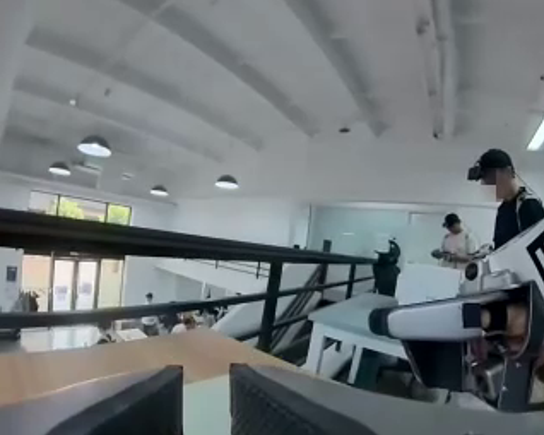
Tell me by how much point column 202, row 100 is farther from the camera than point column 146, row 14. Use feet. Just the number.
7.9

Estimate how far from the lens point column 250, row 98 is. Use feet. Just the number.
16.0

distance camera point column 231, row 153
Use feet. Just the number.
23.5

